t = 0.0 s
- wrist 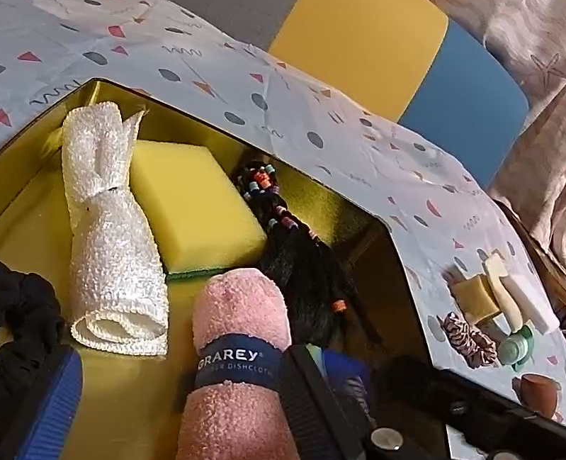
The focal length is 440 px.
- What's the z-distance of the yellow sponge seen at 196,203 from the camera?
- 27.4cm.
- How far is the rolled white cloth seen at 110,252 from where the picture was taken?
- 19.3cm.
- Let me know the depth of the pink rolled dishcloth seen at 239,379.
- 19.0cm.
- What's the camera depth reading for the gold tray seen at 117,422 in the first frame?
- 17.7cm.
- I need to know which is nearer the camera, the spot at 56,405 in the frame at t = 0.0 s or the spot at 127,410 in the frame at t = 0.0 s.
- The spot at 56,405 in the frame at t = 0.0 s.
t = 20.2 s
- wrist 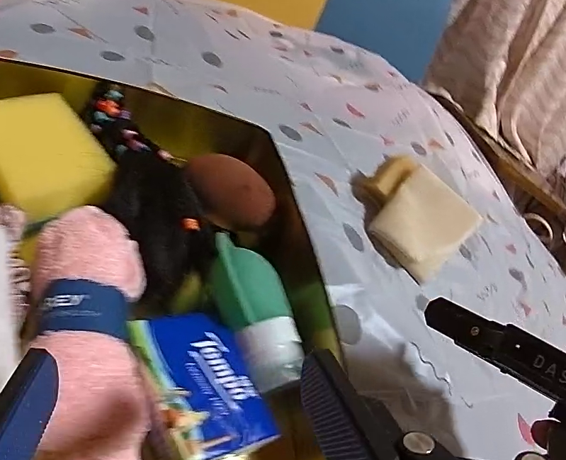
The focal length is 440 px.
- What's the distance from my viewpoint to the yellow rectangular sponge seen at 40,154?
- 22.9cm.
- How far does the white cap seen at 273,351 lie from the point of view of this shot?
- 21.6cm.
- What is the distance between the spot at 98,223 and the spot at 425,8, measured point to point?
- 121.0cm.
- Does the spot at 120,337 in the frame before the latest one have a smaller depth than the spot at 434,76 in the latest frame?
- Yes.
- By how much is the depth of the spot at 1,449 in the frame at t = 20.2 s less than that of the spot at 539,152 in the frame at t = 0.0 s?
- 122.7cm.
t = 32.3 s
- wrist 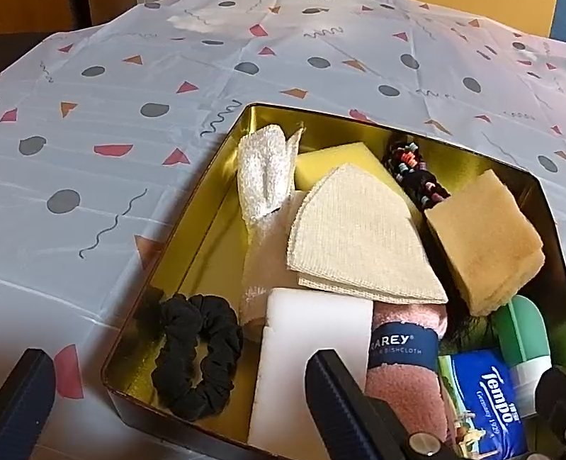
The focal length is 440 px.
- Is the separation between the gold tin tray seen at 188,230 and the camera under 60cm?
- Yes.
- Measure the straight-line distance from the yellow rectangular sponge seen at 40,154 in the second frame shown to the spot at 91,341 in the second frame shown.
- 13.2cm.
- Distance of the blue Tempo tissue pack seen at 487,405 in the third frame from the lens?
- 22.5cm.
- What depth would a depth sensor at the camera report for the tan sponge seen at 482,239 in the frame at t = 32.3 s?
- 24.3cm.
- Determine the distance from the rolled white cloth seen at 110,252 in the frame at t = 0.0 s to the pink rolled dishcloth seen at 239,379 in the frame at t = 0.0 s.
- 8.5cm.
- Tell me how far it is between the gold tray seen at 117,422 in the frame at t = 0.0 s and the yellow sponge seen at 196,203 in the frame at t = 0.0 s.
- 14.5cm.
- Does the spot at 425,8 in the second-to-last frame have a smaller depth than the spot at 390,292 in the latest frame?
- No.
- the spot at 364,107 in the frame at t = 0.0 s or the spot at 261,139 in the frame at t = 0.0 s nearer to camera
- The spot at 261,139 in the frame at t = 0.0 s.
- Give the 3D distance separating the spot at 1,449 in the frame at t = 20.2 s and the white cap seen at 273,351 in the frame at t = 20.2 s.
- 16.0cm.
